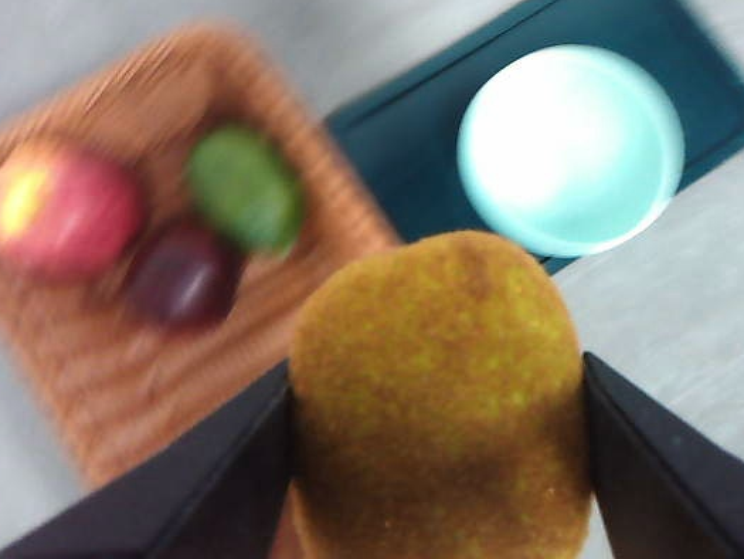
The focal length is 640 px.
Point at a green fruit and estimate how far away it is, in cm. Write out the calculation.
Pixel: (247, 190)
Edges: (199, 142), (295, 238)
Size in the image = sqrt((295 - 199)^2 + (238 - 142)^2) = 136 px
Actual size: about 7.6 cm
Distance = focal length * actual size / size in the image = 640 * 7.6 / 136 = 35.8 cm
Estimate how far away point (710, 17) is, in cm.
44.9
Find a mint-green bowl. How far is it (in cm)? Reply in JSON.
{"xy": [570, 146], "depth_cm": 42.2}
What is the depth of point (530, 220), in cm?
40.3
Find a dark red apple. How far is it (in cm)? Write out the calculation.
Pixel: (60, 207)
Edges: (32, 272), (91, 152)
Size in the image = sqrt((91 - 32)^2 + (272 - 152)^2) = 134 px
Actual size: about 7.2 cm
Distance = focal length * actual size / size in the image = 640 * 7.2 / 134 = 34.4 cm
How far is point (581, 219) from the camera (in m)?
0.399
